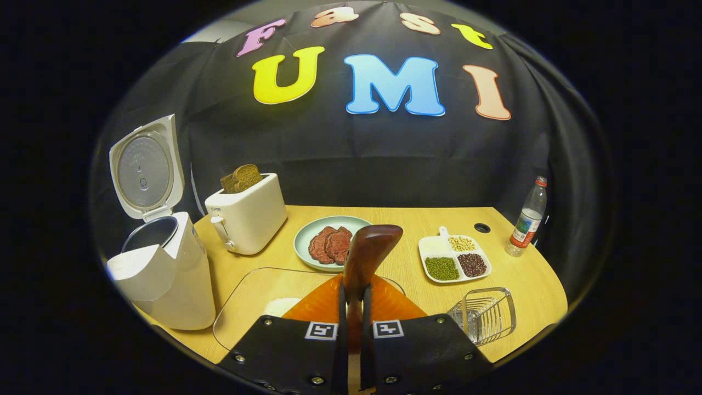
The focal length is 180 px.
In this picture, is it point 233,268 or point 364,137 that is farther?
point 364,137

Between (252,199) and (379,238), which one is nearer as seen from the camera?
(379,238)

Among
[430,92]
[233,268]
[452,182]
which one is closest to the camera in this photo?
[233,268]

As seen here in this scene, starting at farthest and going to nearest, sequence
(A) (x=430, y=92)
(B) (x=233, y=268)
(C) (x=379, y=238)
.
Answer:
(A) (x=430, y=92) → (B) (x=233, y=268) → (C) (x=379, y=238)

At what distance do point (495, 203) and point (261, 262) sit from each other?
3.061 ft

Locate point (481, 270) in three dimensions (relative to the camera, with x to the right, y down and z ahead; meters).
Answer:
(0.283, 0.173, 0.280)

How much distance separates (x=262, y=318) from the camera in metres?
0.060

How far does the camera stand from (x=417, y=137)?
56.3cm

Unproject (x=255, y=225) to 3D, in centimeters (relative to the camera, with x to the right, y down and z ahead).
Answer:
(-23.5, 6.9, 38.2)

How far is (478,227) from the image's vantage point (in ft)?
1.505

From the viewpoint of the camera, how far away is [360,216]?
23.14 inches

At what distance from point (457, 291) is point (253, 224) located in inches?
18.84

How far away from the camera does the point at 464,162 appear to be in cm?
57.2

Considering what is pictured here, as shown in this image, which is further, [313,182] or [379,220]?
[313,182]

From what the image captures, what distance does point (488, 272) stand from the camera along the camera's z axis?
0.266m

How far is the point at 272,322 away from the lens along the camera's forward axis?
0.194 feet

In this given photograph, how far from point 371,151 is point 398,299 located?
0.580 m

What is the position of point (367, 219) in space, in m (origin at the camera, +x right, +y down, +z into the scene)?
(0.050, 0.069, 0.565)

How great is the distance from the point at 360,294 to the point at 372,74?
0.702 meters

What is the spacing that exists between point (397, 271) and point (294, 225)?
0.350 metres

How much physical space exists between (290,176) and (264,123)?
10.81 inches

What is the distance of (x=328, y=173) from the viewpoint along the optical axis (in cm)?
65.1

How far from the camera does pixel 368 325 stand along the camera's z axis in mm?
68
